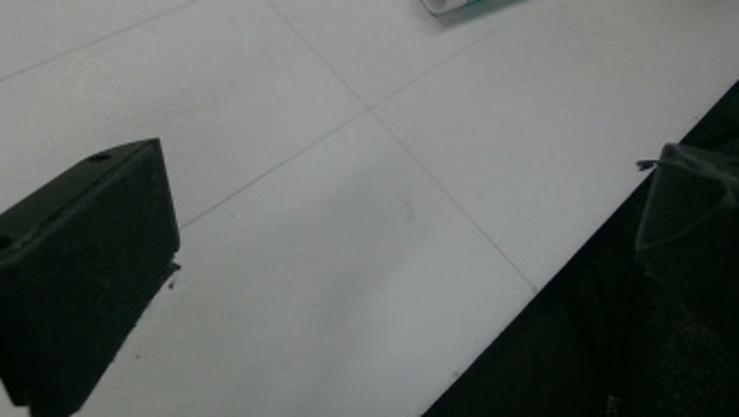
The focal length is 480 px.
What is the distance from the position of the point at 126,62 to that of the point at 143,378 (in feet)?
0.42

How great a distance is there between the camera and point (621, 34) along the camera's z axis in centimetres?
27.2

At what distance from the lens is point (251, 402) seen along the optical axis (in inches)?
6.25

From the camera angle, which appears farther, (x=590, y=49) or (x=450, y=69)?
(x=590, y=49)

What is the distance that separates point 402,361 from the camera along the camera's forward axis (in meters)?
0.17

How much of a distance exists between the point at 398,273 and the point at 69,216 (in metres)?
0.13

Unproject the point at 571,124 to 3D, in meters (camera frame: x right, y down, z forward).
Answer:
(0.101, -0.042, 0.237)

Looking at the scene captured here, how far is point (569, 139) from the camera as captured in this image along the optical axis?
232 millimetres

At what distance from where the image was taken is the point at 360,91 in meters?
0.22

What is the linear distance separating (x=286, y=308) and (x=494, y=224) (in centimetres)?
9.4

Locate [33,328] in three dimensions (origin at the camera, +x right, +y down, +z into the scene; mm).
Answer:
(-44, 16, 62)

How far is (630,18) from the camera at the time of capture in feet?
0.92

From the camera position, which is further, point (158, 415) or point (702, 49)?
point (702, 49)

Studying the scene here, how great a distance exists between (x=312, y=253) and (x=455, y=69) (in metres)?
0.12

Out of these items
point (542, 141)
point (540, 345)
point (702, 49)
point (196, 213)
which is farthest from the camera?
point (702, 49)

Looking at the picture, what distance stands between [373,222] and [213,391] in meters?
0.08

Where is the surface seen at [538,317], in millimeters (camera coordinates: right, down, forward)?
(74, 47, 207)

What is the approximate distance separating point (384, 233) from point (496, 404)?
8.1 centimetres

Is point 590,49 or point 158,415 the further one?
point 590,49

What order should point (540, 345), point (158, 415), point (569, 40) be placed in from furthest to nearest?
1. point (569, 40)
2. point (540, 345)
3. point (158, 415)

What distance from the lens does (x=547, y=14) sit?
0.27 meters

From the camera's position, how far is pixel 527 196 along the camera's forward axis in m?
0.21

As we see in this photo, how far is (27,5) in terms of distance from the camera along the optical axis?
0.20 m
